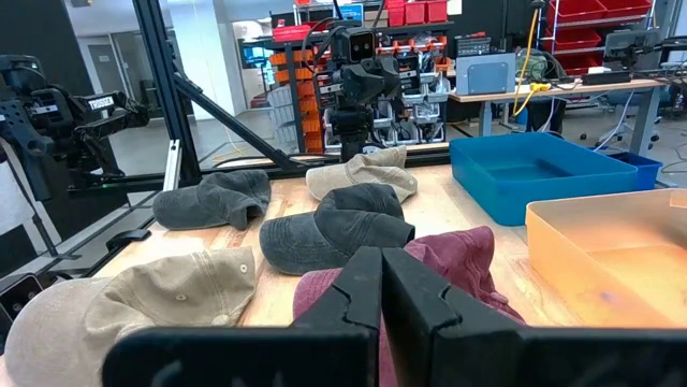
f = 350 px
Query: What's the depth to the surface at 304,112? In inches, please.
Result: 113
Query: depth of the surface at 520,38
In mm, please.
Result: 3433
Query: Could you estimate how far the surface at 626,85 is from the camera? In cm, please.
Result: 221
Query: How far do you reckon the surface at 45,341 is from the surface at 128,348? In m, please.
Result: 0.37
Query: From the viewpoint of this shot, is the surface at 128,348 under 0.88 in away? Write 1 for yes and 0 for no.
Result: 0
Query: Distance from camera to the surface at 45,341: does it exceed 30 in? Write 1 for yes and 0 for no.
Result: 0
